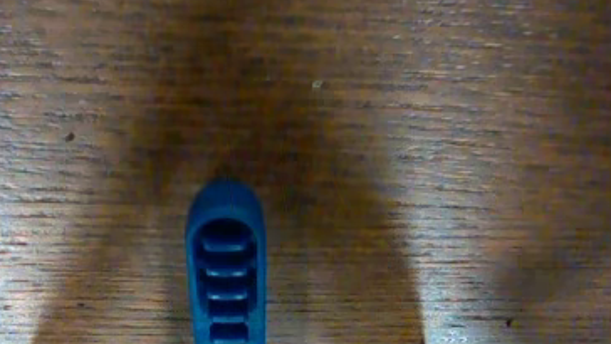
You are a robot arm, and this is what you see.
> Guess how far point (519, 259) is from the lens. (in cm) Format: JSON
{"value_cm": 8.9}
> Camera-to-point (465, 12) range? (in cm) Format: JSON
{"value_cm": 7.2}
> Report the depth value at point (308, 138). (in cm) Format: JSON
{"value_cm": 7.7}
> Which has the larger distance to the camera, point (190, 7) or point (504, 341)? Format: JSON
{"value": "point (504, 341)"}
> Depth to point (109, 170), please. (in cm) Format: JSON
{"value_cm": 7.6}
